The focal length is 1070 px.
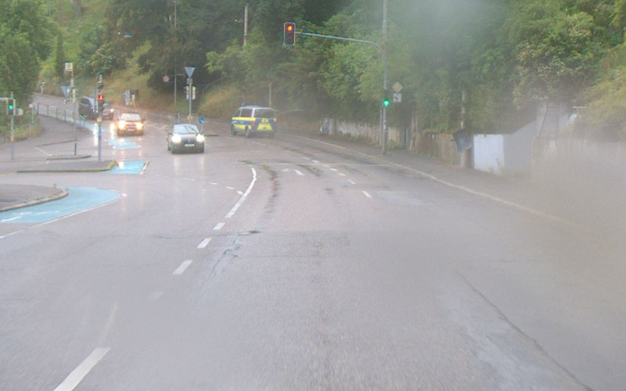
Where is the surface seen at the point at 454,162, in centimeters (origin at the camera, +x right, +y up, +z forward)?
(620, 139, 4678)

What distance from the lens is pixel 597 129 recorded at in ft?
85.1

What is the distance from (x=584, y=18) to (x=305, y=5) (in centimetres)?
4535

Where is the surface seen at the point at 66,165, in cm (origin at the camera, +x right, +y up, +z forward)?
(-1144, 133, 5011)

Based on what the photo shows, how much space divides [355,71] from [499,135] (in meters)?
26.7

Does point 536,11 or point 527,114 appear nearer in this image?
point 536,11

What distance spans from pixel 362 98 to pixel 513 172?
25.0 m

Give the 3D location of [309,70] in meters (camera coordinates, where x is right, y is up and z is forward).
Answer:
(-0.22, 8.06, 72.16)

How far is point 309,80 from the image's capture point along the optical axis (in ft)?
239

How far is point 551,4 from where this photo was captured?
3450 cm

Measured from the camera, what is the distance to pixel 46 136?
2878 inches

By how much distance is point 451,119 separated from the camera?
1912 inches

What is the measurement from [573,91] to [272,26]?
1809 inches

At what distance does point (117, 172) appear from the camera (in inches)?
1779

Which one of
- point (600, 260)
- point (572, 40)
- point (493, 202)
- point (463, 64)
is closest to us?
point (600, 260)

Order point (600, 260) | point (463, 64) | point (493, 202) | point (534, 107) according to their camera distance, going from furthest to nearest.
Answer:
point (463, 64), point (534, 107), point (493, 202), point (600, 260)

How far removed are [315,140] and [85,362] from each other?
6048 centimetres

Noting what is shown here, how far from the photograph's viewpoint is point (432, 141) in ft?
170

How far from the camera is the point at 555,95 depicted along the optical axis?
112 ft

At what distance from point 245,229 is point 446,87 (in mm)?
32607

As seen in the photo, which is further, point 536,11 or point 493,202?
point 536,11

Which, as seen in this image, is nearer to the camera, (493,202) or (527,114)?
(493,202)

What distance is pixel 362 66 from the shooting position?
64.3m
